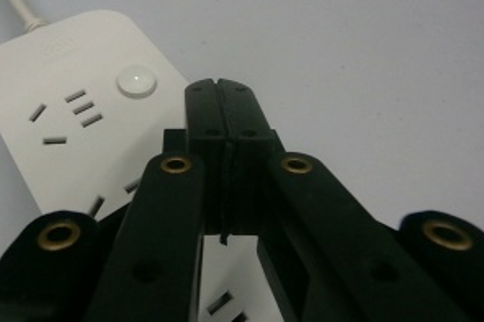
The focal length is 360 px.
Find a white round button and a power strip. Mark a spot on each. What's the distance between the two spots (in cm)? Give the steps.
White round button: pixel (136, 80), depth ≈ 13.5 cm
Power strip: pixel (82, 87), depth ≈ 13.4 cm
Difference across the image ≈ 2.0 cm
Depth difference = 13.5 − 13.4 = 0.1 cm
Distance = √(difference across the image² + depth difference²) = √(2.0² + 0.1²) = 2.0 cm
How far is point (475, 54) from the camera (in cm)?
20.8
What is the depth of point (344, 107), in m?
0.179
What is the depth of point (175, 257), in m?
0.054
